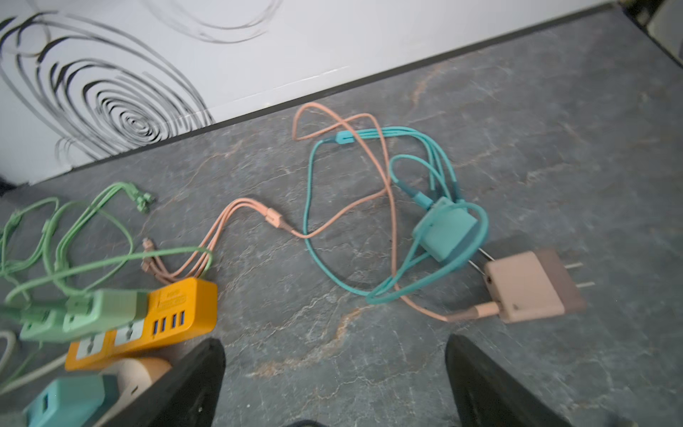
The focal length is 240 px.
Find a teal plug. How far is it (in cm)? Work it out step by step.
Position in the image: (451, 226)
Endpoints: (428, 253), (465, 208)
Apparent size = sqrt((465 - 428)^2 + (253 - 208)^2) = 58 px
Actual size ≈ 4.5 cm
Distance from the camera = focal length * actual size / apparent size = 240 * 4.5 / 58 = 18.6 cm
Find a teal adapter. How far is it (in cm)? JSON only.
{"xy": [77, 399], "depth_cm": 18.9}
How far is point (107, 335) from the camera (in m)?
0.246
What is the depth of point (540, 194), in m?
0.213
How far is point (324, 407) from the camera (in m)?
0.192
